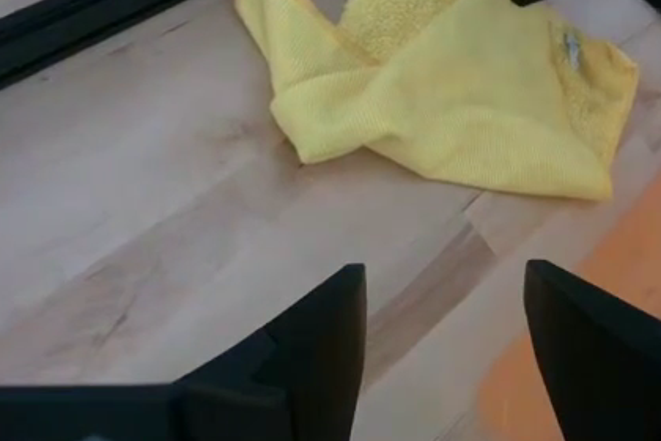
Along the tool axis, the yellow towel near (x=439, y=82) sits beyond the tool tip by 20 cm.
